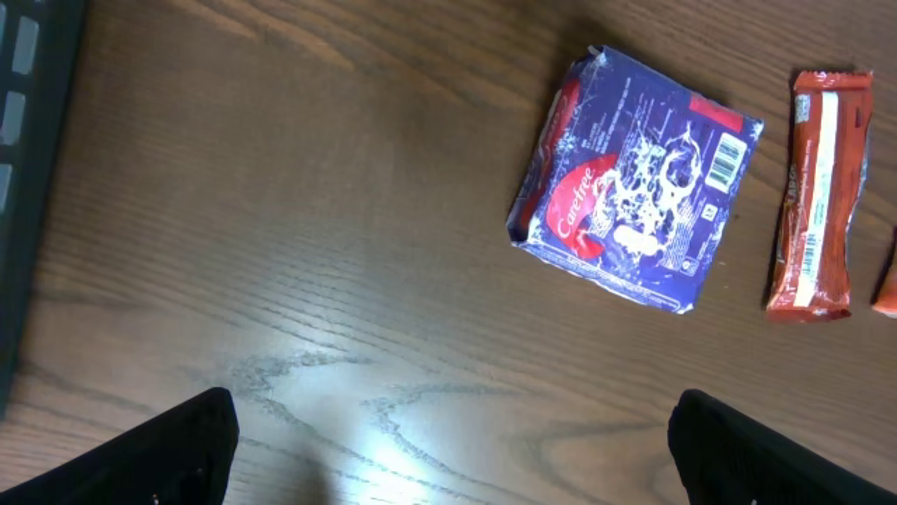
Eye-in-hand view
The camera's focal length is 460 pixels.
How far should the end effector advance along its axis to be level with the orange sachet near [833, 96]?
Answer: about 26.5 centimetres
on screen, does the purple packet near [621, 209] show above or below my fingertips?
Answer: above
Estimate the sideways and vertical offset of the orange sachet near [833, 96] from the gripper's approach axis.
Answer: 26.9 centimetres right, 3.2 centimetres up
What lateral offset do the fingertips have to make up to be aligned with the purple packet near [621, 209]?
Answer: 9.7 centimetres right
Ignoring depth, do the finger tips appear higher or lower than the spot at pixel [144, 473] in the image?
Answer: higher
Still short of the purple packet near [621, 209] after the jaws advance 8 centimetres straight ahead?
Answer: yes
